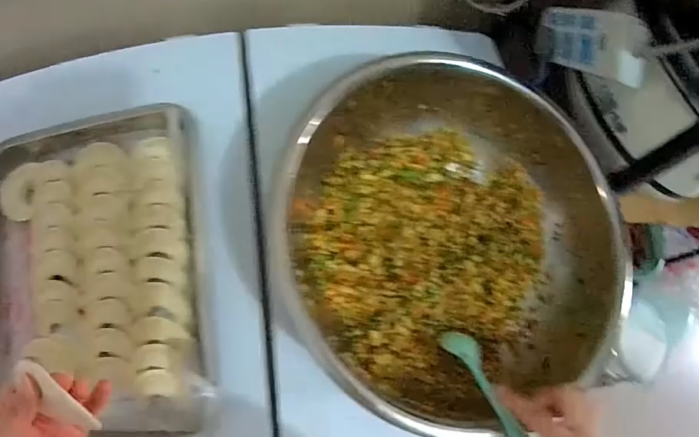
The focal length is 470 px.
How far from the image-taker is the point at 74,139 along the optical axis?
1.475ft

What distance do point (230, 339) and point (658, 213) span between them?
22.31 inches

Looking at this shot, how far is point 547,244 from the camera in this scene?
0.506 m

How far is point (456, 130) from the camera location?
531 mm

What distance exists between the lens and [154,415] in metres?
0.405

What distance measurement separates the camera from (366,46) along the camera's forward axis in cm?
57.4

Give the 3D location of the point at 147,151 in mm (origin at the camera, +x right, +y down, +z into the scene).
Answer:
(-209, -79, 467)

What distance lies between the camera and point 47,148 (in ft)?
1.449

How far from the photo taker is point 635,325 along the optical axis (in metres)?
1.229

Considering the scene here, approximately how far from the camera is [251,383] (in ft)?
1.459

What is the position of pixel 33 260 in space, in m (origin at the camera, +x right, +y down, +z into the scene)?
(-0.336, 0.031, 0.424)

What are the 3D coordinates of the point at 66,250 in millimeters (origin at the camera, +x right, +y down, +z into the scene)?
(-295, 22, 433)

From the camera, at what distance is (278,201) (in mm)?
380
